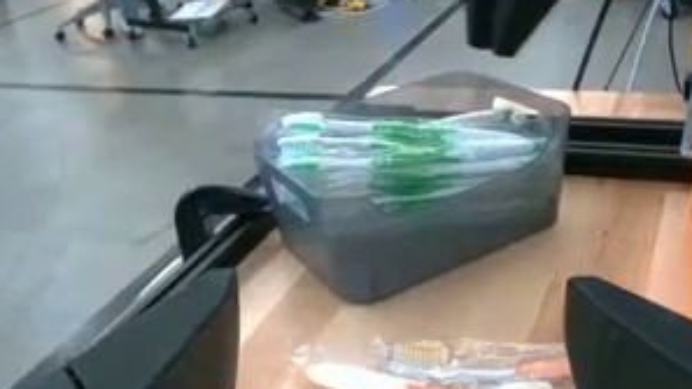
depth of point [47, 75]:
4.1 meters
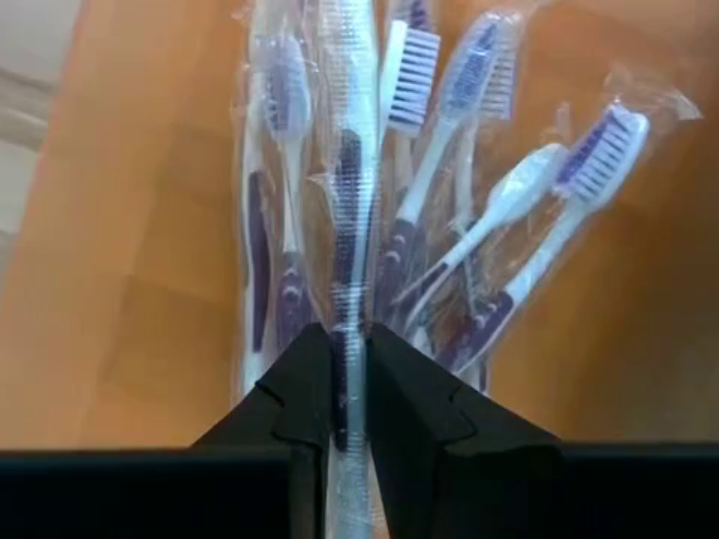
depth of point [312, 355]:
0.1 meters
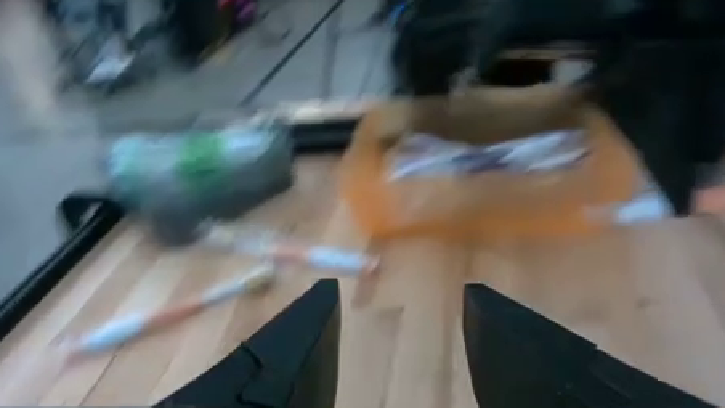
depth of point [395, 71]:
0.6 meters
